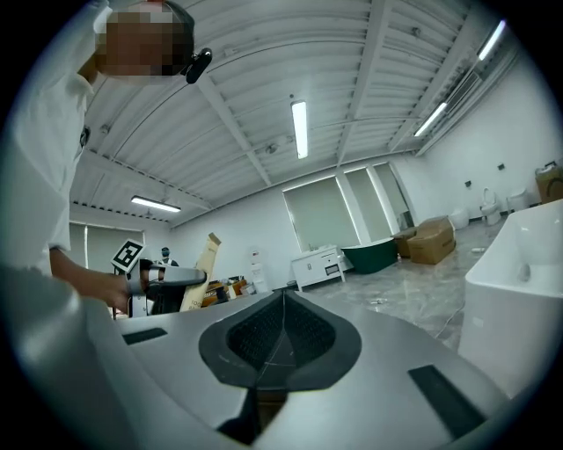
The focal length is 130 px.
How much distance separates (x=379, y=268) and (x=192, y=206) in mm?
5179

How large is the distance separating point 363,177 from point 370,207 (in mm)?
904

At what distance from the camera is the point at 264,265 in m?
3.439

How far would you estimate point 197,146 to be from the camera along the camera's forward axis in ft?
5.653

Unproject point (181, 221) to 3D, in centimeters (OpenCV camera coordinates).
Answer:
(-340.7, -15.5, 380.0)

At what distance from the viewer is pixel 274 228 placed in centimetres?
351.4

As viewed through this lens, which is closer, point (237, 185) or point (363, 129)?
point (363, 129)

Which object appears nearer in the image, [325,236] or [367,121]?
[367,121]

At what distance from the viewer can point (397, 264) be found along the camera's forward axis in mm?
2223

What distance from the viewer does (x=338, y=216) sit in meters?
3.372

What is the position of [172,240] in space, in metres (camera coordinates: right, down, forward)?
(-3.987, 0.499, 3.956)

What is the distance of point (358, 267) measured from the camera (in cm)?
263.6

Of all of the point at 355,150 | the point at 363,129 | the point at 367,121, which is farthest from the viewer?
the point at 355,150

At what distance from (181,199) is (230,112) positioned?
2262 millimetres

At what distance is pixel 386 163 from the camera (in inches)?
131.55

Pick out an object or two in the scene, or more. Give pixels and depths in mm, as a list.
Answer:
- tube (200,264): 229 mm

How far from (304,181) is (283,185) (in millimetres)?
604

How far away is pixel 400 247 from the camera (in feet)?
7.809
